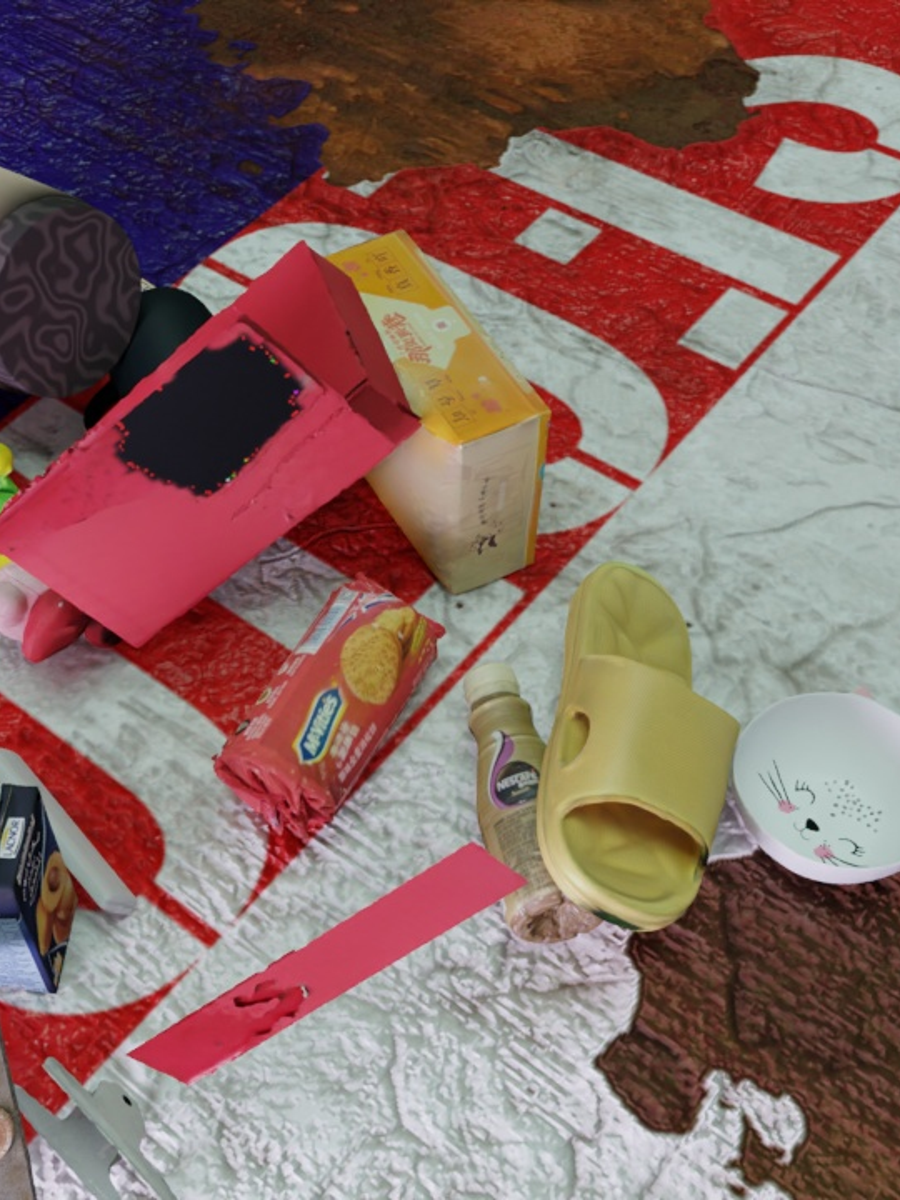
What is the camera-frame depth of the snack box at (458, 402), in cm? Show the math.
Edges: (401, 230), (461, 592)
True size across the view: about 24.0 cm
Size in pixels = sqrt((461 - 401)^2 + (592 - 230)^2) = 367 px
Focal length: about 1530 px
Depth = focal length * true size / size in pixels = 1530 * 24.0 / 367 = 100.1 cm
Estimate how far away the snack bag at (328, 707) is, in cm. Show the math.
Edges: (404, 601), (257, 810)
True size across the view: about 15.2 cm
Size in pixels = sqrt((404 - 257)^2 + (810 - 601)^2) = 256 px
Depth = focal length * true size / size in pixels = 1530 * 15.2 / 256 = 90.8 cm
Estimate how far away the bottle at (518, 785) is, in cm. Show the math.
Edges: (474, 668), (559, 941)
True size across the view: about 16.2 cm
Size in pixels = sqrt((559 - 474)^2 + (941 - 668)^2) = 286 px
Depth = focal length * true size / size in pixels = 1530 * 16.2 / 286 = 86.7 cm
